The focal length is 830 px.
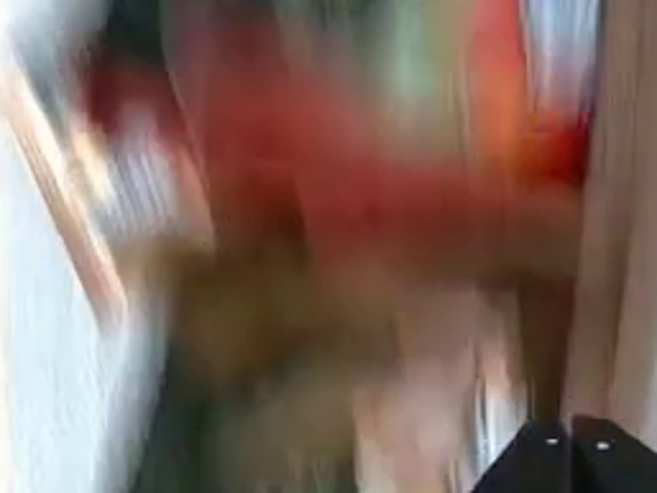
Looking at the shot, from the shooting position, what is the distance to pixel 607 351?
167mm

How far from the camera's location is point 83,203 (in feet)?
0.78

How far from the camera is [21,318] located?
0.26 meters

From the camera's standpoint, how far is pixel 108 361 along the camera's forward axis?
0.802 feet
